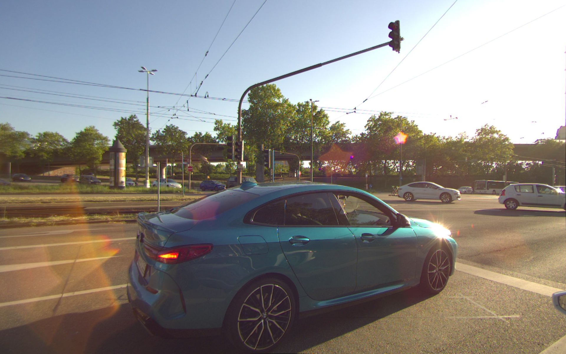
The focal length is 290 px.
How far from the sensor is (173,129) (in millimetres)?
74278

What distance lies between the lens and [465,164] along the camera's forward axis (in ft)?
234

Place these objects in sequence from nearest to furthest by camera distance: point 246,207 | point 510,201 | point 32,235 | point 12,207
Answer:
point 246,207 → point 32,235 → point 12,207 → point 510,201

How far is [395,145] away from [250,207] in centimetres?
7141

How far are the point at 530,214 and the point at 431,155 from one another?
56955mm

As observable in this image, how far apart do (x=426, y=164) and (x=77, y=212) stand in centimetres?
6871

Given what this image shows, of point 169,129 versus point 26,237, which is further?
point 169,129

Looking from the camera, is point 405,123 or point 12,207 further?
point 405,123

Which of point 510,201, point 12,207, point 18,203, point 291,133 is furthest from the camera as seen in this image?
point 291,133

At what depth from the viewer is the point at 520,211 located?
14.8 m

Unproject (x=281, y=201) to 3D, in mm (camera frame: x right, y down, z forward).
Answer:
(-36, 209, 2885)

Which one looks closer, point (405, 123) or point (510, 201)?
point (510, 201)

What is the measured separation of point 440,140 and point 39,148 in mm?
107674

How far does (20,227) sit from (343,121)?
245 ft

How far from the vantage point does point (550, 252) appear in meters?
6.15

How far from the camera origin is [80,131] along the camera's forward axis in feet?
237

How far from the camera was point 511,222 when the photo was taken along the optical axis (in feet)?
34.6

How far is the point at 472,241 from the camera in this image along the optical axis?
7118 millimetres

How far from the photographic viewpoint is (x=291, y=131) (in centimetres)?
5716

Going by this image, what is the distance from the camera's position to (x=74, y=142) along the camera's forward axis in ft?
239

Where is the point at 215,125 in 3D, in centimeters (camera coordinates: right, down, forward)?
(-1288, -962, 5402)

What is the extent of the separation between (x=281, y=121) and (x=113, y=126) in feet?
147

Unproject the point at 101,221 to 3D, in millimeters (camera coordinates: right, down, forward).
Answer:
(-6034, 1331, 9544)
